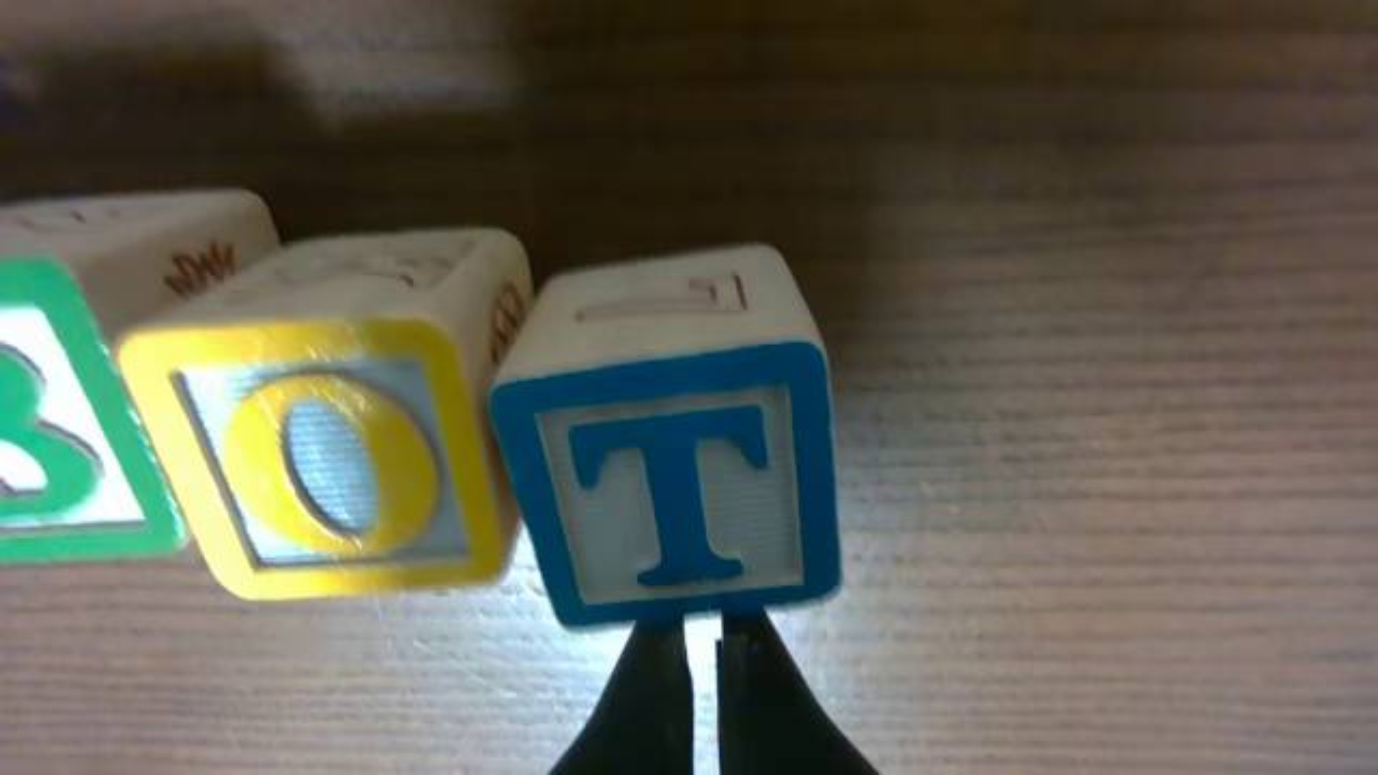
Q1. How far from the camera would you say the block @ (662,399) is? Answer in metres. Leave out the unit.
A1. 0.060

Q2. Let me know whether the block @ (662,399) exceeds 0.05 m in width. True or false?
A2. False

